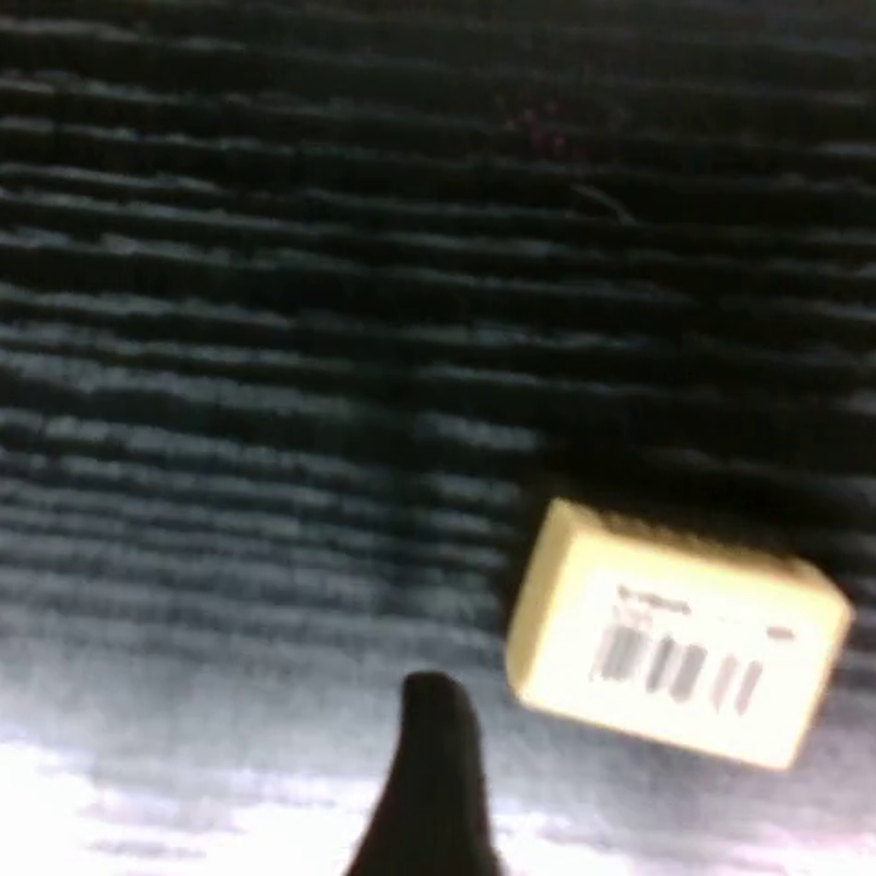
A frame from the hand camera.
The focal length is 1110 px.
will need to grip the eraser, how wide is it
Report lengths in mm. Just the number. 25
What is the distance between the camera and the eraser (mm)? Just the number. 133
